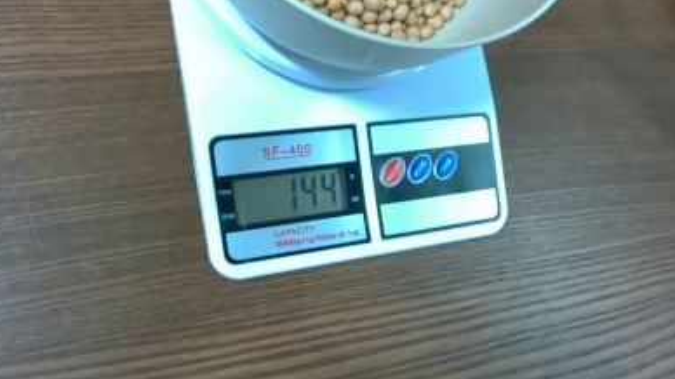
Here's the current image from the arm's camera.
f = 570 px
How far does the camera sit from the scale at x=314, y=258, in m? Round it.
0.26 m
From where the camera stands, is the spot at pixel x=402, y=369 or the bowl at x=533, y=0 closer?
the bowl at x=533, y=0
Camera distance of the spot at pixel x=331, y=305, in m? Round it.
0.27 m
Length of the straight line joining the spot at pixel x=331, y=305 and the scale at x=314, y=258, in m? Round it.
0.03 m
please estimate depth for the spot at pixel x=517, y=372
In m, please. Round it.
0.29 m
How much distance separates the camera from the spot at pixel x=28, y=30, in m? Round it.
0.25 m
What distance is the spot at pixel x=164, y=70 from the camera at, in m? Round it.
0.27 m
I'd like to know the distance between the bowl at x=533, y=0 and the spot at pixel x=258, y=11. In m, please. Round it.
0.10 m
